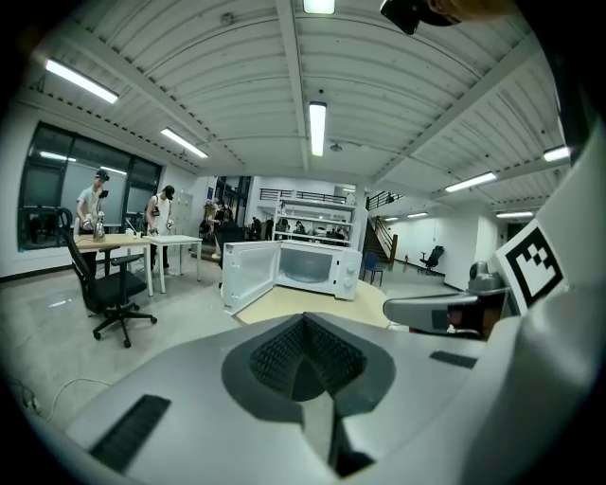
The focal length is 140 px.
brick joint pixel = no brick joint in this image
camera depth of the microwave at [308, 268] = 0.98 m
